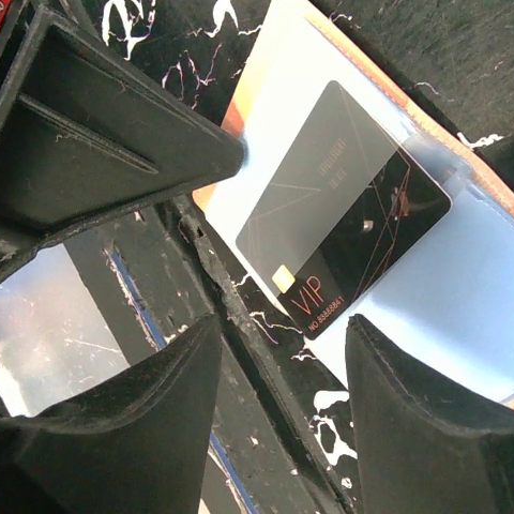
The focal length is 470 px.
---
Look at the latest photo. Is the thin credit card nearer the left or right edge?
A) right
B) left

A

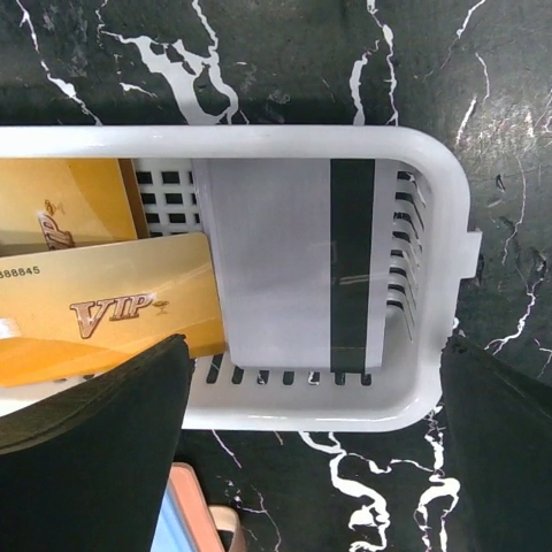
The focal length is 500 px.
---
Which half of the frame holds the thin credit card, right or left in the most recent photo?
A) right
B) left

B

